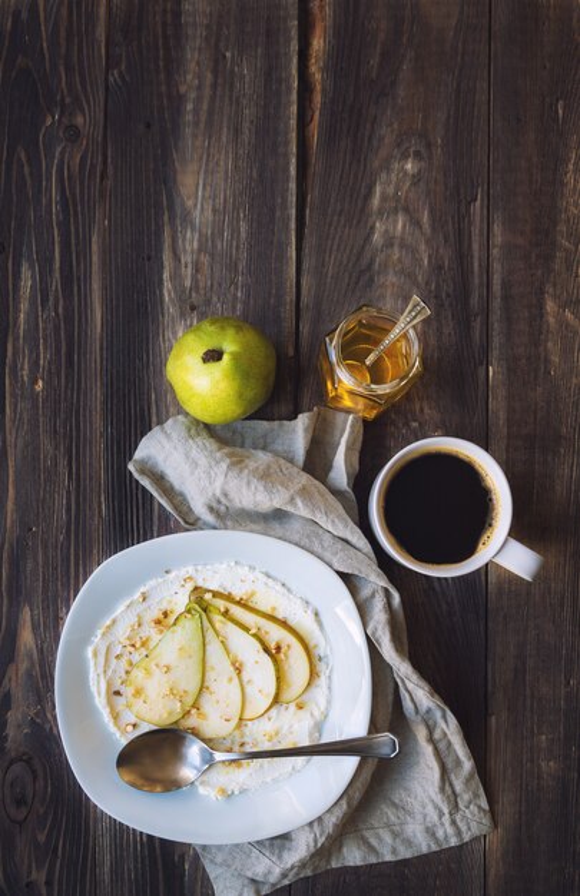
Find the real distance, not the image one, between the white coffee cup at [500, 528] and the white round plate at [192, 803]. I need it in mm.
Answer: 267
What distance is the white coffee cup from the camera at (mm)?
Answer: 887
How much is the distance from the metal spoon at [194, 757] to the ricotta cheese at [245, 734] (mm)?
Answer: 37
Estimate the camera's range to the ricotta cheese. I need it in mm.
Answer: 905
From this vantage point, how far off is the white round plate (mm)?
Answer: 901
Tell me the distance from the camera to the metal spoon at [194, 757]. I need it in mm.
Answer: 894
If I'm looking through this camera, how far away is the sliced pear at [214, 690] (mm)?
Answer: 904
